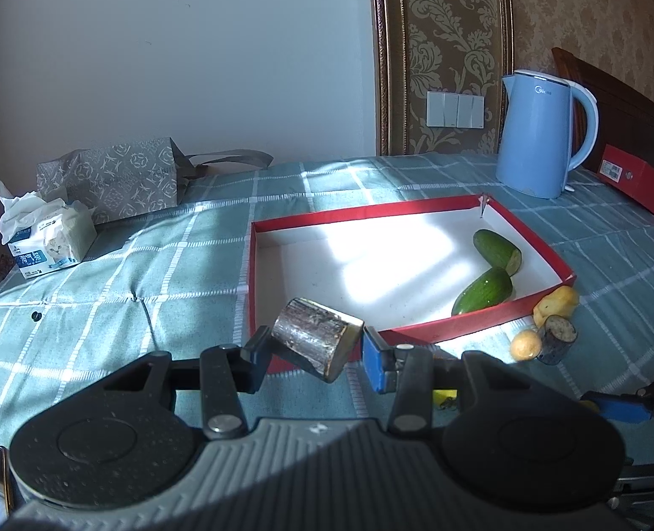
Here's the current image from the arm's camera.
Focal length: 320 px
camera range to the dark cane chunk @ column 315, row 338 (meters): 0.132
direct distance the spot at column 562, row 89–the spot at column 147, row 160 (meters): 0.725
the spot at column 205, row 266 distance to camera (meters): 0.347
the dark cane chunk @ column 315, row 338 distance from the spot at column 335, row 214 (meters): 0.255
